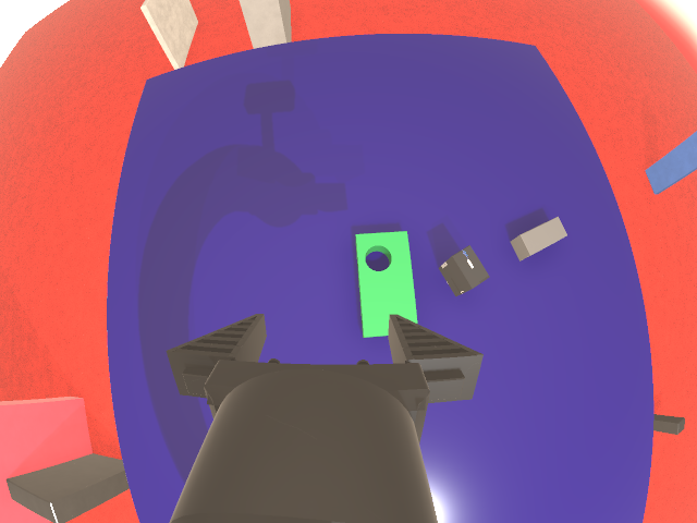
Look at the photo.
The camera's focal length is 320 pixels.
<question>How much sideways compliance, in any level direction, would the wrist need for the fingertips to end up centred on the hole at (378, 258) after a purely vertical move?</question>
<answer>around 10 centimeters</answer>
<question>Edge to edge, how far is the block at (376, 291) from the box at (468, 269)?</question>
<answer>around 4 centimeters</answer>
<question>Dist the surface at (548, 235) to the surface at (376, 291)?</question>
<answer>around 24 centimeters</answer>
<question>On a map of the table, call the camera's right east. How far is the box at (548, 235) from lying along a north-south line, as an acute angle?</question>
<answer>around 70 degrees</answer>
